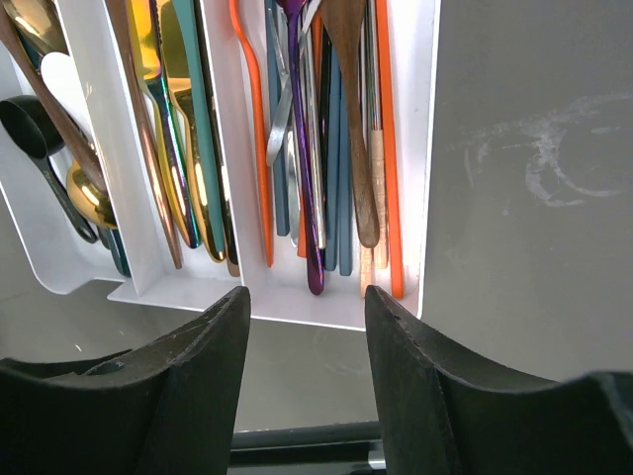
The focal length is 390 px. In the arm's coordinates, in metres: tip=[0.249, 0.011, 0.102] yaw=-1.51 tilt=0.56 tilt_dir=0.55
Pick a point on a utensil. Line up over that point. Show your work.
Utensil: at (341, 17)
Going straight down, the gripper lands at: (349, 224)
Offset right in the image ≈ -0.006 m
Offset up in the image ≈ 0.104 m
Image right, in the arm's axes = (cos(yaw), sin(yaw)) = (cos(-1.51), sin(-1.51)) = (0.061, -0.998)
Image up, in the arm's axes = (-sin(yaw), cos(yaw)) = (0.998, 0.061)
Move = offset right × image right + offset up × image up = -0.006 × (0.061, -0.998) + 0.104 × (0.998, 0.061) = (0.103, 0.012) m
New position = tip + move = (0.249, 0.011) + (0.103, 0.012) = (0.352, 0.023) m
Length of the move = √(0.103² + 0.012²) = 0.104 m
Lined up before the move (within 0.02 m)? 0.104 ≥ 0.02, so no
